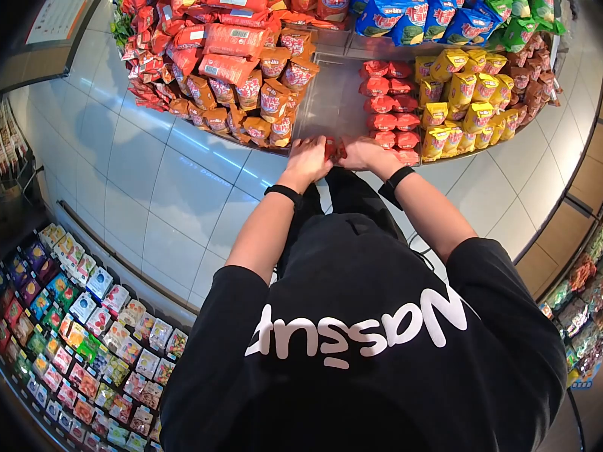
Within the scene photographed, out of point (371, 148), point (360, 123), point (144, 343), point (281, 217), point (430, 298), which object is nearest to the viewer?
point (430, 298)

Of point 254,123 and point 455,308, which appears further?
point 254,123

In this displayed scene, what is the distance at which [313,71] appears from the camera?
35.2 cm

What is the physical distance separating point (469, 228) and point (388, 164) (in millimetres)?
196

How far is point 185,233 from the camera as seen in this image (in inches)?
67.51

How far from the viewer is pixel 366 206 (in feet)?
2.108

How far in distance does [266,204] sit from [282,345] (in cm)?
23.4

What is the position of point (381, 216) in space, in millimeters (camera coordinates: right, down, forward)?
(194, -23, 540)

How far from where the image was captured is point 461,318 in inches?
7.21

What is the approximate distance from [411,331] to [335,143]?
512mm

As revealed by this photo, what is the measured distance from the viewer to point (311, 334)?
0.233 m

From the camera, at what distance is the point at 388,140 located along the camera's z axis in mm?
518

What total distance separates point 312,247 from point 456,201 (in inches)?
56.72

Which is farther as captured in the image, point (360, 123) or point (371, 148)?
point (360, 123)

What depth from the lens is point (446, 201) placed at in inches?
13.40

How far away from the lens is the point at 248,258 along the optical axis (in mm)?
318

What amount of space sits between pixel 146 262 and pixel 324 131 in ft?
6.987

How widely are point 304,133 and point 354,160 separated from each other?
0.956ft

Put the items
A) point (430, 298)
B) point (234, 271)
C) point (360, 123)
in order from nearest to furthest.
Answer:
point (430, 298)
point (234, 271)
point (360, 123)

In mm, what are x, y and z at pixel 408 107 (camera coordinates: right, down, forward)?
(256, -291, 471)

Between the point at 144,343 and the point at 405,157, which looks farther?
the point at 144,343

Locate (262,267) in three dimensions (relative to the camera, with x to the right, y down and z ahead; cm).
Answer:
(-5.7, 6.0, 33.3)

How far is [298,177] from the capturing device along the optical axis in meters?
0.452
